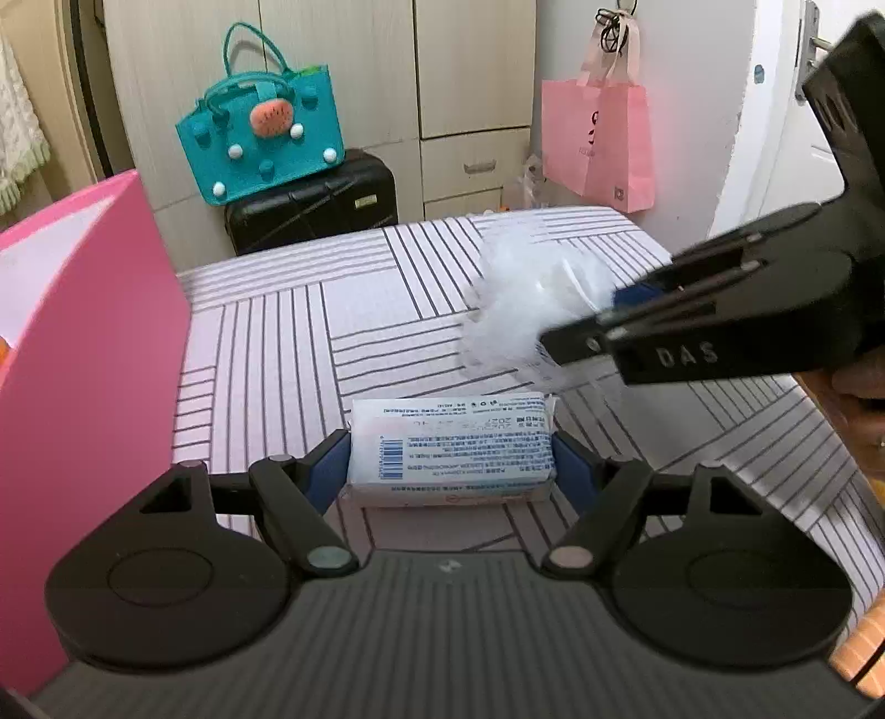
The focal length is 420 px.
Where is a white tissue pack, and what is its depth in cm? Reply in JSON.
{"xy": [447, 450], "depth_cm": 14.3}
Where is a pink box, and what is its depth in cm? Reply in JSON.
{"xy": [93, 305], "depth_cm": 12.2}
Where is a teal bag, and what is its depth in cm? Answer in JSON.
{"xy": [259, 130], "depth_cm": 60.5}
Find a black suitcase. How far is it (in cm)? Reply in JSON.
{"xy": [348, 198], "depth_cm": 76.7}
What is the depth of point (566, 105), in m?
0.793
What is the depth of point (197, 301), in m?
0.261
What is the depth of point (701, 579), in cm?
4.9
